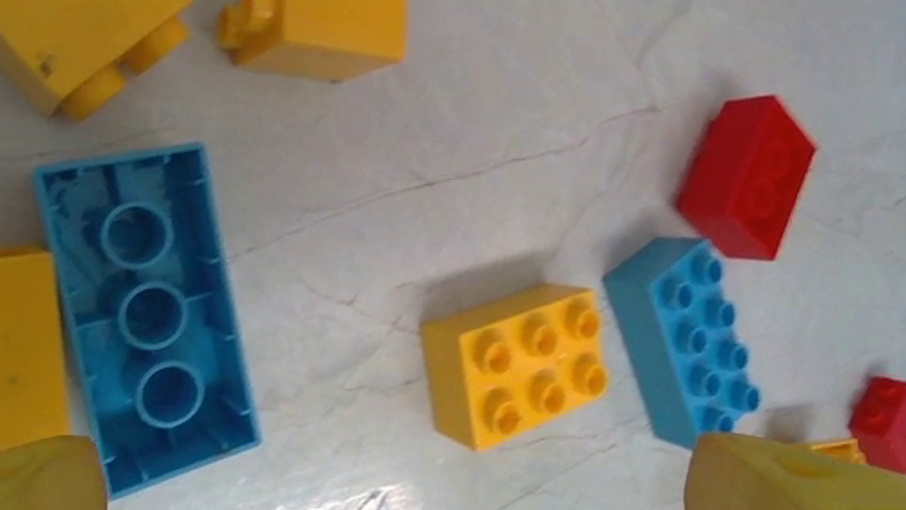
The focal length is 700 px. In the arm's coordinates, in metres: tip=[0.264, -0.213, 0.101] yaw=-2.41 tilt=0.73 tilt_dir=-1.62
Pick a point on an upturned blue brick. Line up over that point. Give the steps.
Upturned blue brick: at (148, 314)
Where the gripper would land: (234, 390)
Gap right in the picture ~ -0.015 m
Gap up in the picture ~ 0.016 m
Picture right, in the arm's axes = (cos(yaw), sin(yaw)) = (cos(-2.41), sin(-2.41)) = (-0.744, -0.668)
Picture up, in the arm's axes = (-sin(yaw), cos(yaw)) = (0.668, -0.744)
Move = gap right * picture right + gap up * picture up = -0.015 * (-0.744, -0.668) + 0.016 * (0.668, -0.744) = (0.022, -0.002) m
Goal = tip + move = (0.264, -0.213) + (0.022, -0.002) = (0.286, -0.215) m
Length of the move = sqrt(0.022**2 + (-0.002)**2) = 0.022 m
Lined up already (within 0.02 m)? 0.022 >= 0.02, so no
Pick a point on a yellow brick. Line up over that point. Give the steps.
Yellow brick: at (518, 362)
Where the gripper would land: (234, 390)
Gap right in the picture ~ 0.078 m
Gap up in the picture ~ -0.001 m
Picture right, in the arm's axes = (cos(yaw), sin(yaw)) = (cos(-2.41), sin(-2.41)) = (-0.744, -0.668)
Picture up, in the arm's axes = (-sin(yaw), cos(yaw)) = (0.668, -0.744)
Move = gap right * picture right + gap up * picture up = 0.078 * (-0.744, -0.668) + (-0.001) * (0.668, -0.744) = (-0.059, -0.051) m
Goal = tip + move = (0.264, -0.213) + (-0.059, -0.051) = (0.205, -0.264) m
Length of the move = sqrt((-0.059)**2 + (-0.051)**2) = 0.078 m
Lined up already (within 0.02 m)? 0.078 >= 0.02, so no
